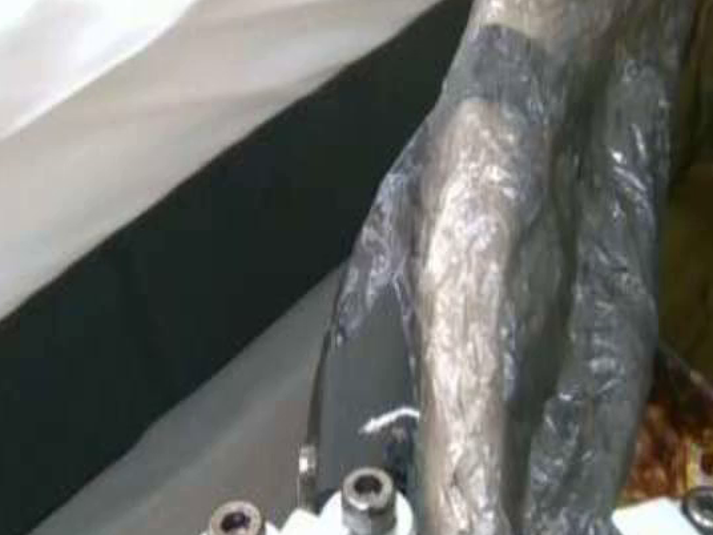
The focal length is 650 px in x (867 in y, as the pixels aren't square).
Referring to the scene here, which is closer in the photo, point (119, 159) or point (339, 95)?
point (119, 159)

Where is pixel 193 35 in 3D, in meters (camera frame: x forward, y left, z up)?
(0.291, 0.072, 0.076)

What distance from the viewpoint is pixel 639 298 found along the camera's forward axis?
12.3 cm

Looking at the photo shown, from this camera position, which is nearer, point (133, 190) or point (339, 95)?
point (133, 190)

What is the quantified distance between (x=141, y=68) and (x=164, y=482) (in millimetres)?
233

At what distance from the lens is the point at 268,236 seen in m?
0.458

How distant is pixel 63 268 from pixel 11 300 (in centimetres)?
2.7

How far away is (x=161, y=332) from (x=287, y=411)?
0.106 metres

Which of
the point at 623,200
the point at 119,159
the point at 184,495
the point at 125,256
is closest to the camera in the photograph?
the point at 623,200

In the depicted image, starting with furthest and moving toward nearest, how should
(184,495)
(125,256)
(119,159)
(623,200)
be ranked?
(184,495) > (125,256) > (119,159) > (623,200)

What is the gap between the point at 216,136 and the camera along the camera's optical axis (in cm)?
36.6

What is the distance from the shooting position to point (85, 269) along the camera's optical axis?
360 millimetres

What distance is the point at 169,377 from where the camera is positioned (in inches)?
17.17

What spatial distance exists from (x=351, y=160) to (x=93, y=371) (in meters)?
0.213

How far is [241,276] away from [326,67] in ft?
0.401

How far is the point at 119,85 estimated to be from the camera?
27.8 centimetres

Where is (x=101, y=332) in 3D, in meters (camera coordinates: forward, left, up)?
(0.387, 0.154, -0.029)

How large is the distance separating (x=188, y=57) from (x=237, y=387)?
0.699 ft

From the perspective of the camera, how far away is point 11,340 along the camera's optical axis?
0.341 meters

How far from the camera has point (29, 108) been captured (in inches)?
10.08

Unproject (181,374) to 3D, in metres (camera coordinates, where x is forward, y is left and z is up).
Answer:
(0.442, 0.120, -0.056)

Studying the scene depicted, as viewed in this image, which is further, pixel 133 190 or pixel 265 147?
pixel 265 147

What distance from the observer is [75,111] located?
0.890 ft
